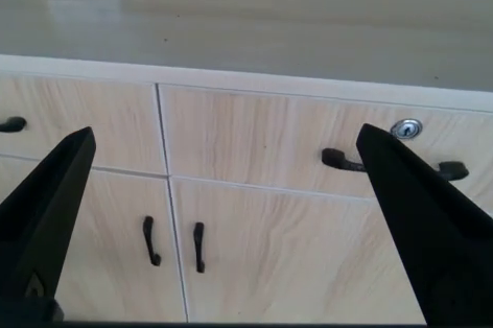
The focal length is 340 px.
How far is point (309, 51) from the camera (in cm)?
31.9
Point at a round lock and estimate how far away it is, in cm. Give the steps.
Location: (407, 129)
Edges: (391, 129), (421, 129)
Size in the image = 421 − 391 = 30 px
Real size ≈ 2.6 cm
Depth = focal length × real size / size in the image = 340 × 2.6 / 30 = 29.5 cm
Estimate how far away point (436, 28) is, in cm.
34.9
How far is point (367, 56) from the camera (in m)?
0.31
